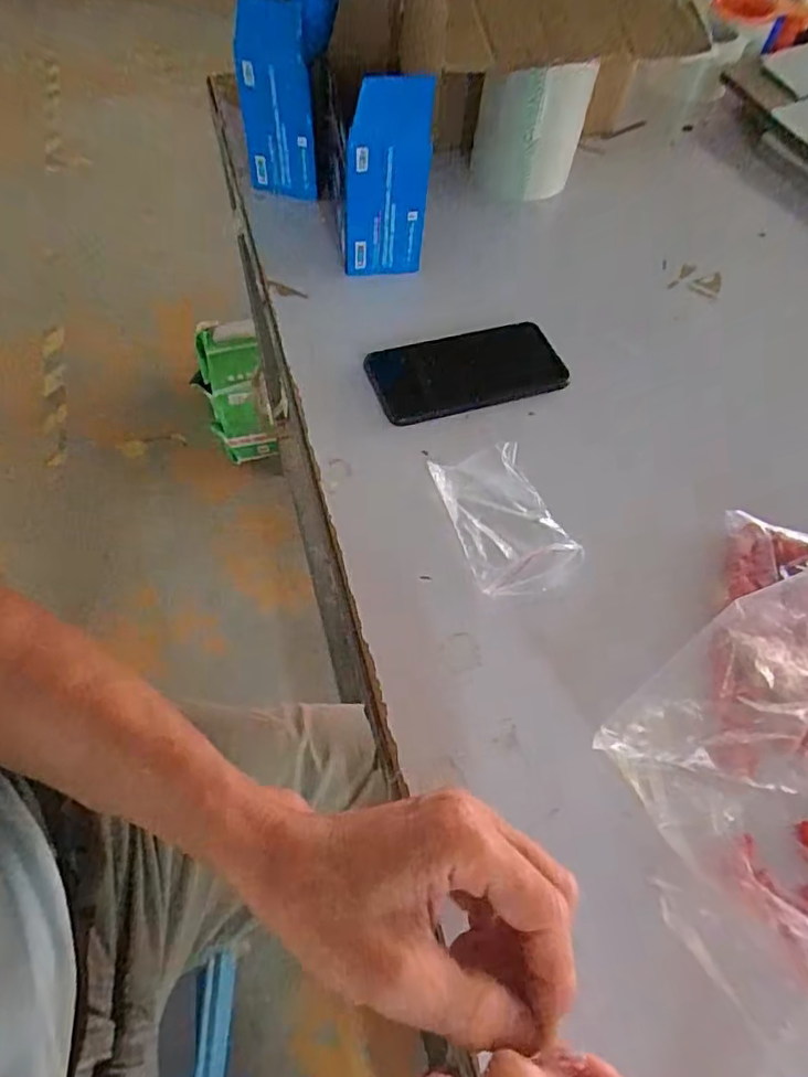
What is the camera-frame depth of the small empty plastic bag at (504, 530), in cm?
43.2
